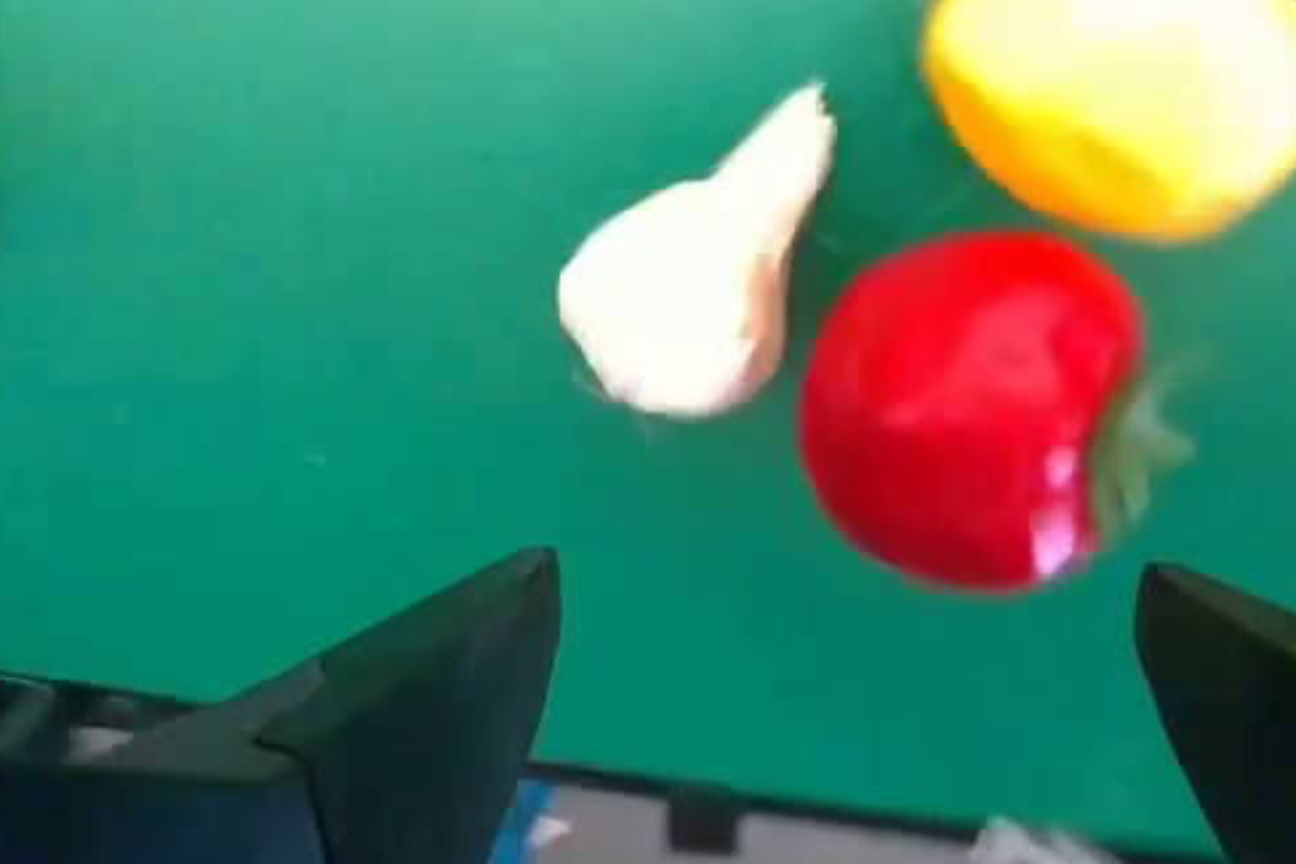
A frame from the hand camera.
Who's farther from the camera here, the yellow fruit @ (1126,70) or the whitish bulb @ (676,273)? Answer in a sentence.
The whitish bulb is more distant.

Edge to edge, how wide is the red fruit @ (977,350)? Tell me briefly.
Maybe 5.4 centimetres.

